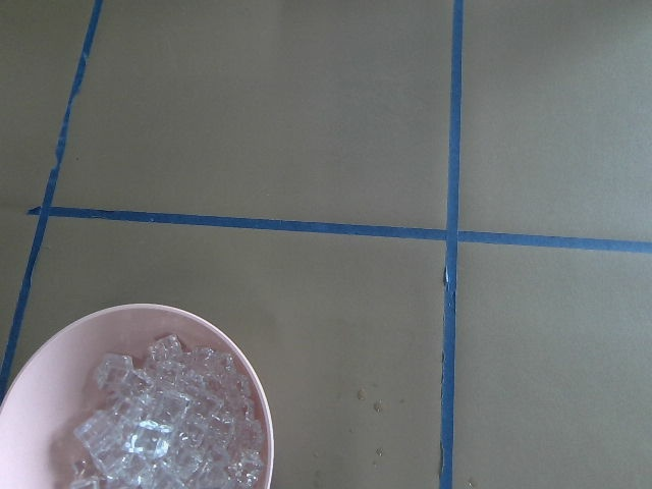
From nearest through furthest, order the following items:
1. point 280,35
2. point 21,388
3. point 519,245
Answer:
point 21,388, point 519,245, point 280,35

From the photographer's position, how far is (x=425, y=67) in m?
0.482

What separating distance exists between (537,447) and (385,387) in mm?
132

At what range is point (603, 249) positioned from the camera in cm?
42.4

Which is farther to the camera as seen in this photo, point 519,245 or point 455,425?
point 519,245

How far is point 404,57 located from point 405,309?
0.852ft

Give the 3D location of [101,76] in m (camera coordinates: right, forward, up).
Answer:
(-0.245, 0.510, 0.180)

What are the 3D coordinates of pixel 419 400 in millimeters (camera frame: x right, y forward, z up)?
(79, 404, -135)

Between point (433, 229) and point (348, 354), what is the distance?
0.455 feet

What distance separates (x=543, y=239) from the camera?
1.408 ft

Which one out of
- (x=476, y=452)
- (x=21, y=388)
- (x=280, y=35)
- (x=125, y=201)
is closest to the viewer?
(x=21, y=388)

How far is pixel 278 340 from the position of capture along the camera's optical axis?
16.75 inches

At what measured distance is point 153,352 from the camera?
0.391 metres

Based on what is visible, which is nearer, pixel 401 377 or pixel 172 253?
pixel 401 377

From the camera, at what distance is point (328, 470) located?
1.297 feet

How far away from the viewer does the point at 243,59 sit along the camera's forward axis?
19.76 inches

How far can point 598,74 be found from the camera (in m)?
0.466

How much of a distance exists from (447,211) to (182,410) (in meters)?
0.288

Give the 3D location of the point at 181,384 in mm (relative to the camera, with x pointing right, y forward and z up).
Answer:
(-118, 384, -115)

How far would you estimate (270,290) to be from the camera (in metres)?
0.438

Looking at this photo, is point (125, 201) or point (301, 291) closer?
point (301, 291)

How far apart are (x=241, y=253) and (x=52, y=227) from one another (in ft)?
0.644

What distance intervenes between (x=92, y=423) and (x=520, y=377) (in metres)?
0.352
